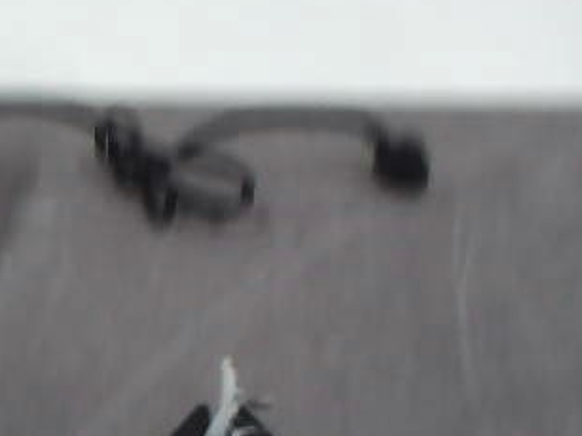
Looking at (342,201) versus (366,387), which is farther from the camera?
(342,201)

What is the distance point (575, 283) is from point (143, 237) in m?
0.241

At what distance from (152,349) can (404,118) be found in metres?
0.392

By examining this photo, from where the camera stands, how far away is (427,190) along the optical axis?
57.8 centimetres

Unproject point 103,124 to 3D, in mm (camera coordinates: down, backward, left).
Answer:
(-62, -562, 124)

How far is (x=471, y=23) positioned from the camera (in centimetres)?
74.0

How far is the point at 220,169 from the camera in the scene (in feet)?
1.927

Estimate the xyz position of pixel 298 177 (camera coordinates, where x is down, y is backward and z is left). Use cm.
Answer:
(-2.8, -59.2, -0.5)

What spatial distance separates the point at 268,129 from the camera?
68.2 centimetres

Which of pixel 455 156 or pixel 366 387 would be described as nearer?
pixel 366 387

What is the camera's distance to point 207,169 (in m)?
0.582

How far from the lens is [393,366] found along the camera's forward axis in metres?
0.388

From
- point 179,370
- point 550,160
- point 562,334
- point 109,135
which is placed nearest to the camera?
point 179,370

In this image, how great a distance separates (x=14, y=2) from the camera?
72.1 centimetres

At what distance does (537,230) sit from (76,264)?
0.896ft

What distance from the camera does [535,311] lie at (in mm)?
438

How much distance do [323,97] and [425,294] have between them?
0.349 metres

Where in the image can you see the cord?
(209,160)
